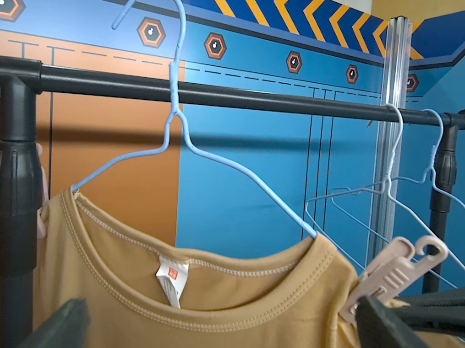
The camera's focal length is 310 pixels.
The pink plastic clothespin at <391, 273>, left or right of the fingertips, and how much? Write numbers in words.
Answer: Ten centimetres to the right.
How far should the end effector advance along its axis to be level with the pink plastic clothespin at <391, 273>? Write numbers in words.
Answer: Six centimetres.
